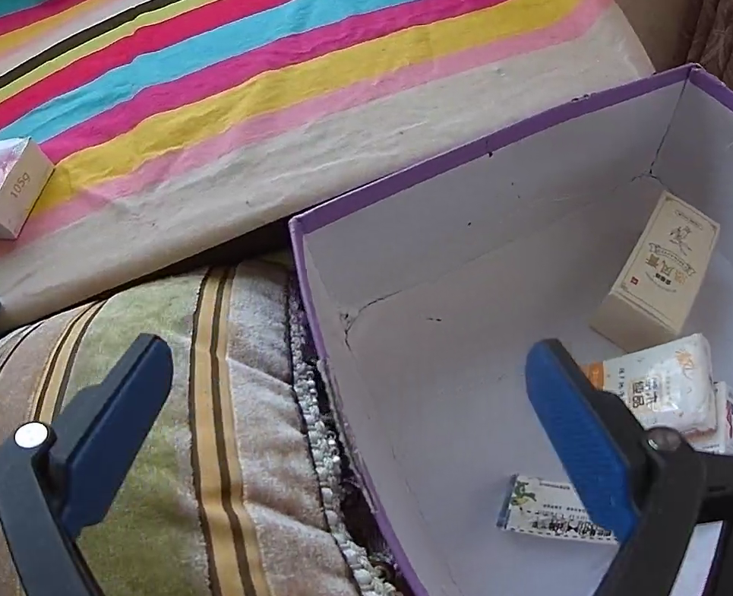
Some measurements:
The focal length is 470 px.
### What's the distance to the spot at pixel (366, 554) from the camera position?
Approximately 14.7 cm.

### What margin of depth does the spot at pixel (466, 221) have over the spot at pixel (226, 562)?
Approximately 16.4 cm.

### Roughly how far is the spot at pixel (116, 10) from the spot at pixel (414, 487) in the actual scene?
Approximately 56.1 cm.

### If you measured straight from the spot at pixel (450, 121) to the spot at pixel (364, 553) with a ruler, what would you get?
Approximately 21.8 cm.

